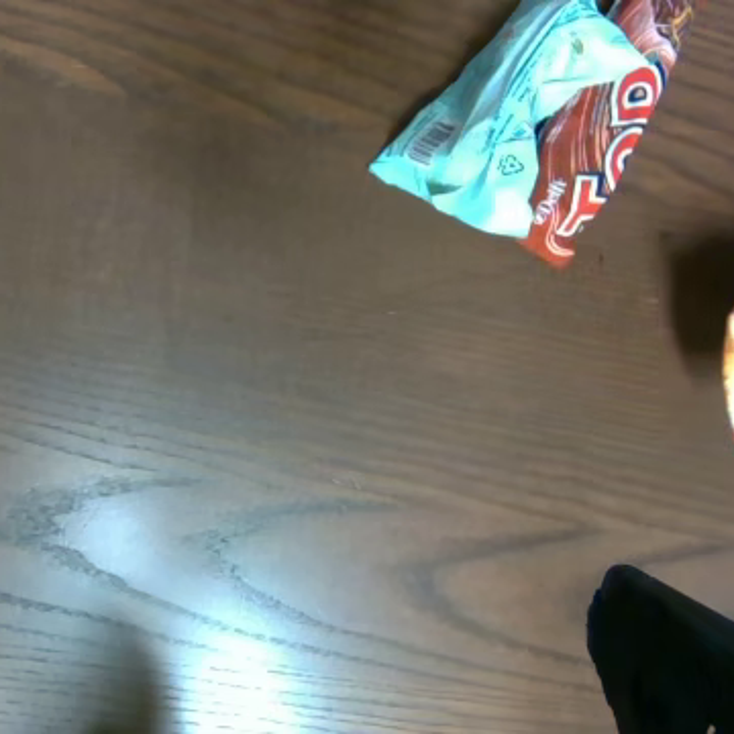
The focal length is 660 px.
Tell me which way, left or right, the TCP should go for the pale shine at x=155, y=561.
=> left
Distance of the pale shine at x=155, y=561 from the lens? Use inches. Round it. Just the number.
=> 13
